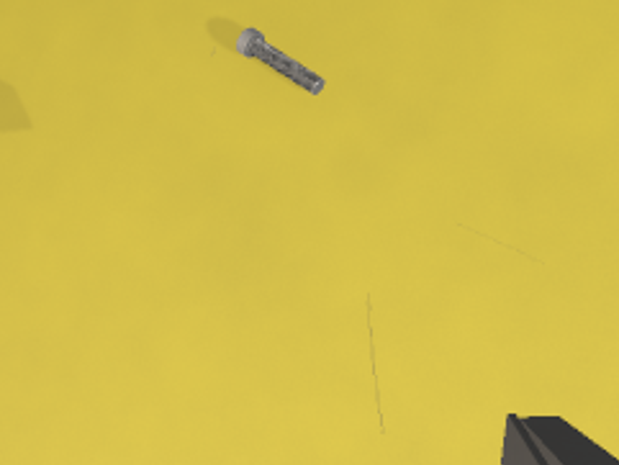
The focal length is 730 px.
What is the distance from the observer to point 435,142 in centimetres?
22.0

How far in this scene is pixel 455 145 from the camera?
219 mm

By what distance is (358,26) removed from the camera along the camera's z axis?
237mm

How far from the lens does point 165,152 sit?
0.779ft

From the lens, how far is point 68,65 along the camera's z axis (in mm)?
256

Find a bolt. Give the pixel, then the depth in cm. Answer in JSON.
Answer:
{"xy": [278, 60], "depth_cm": 23.0}

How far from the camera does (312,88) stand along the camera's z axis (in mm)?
226

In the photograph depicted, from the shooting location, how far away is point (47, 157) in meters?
0.25

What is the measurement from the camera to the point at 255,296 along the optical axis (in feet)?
0.71
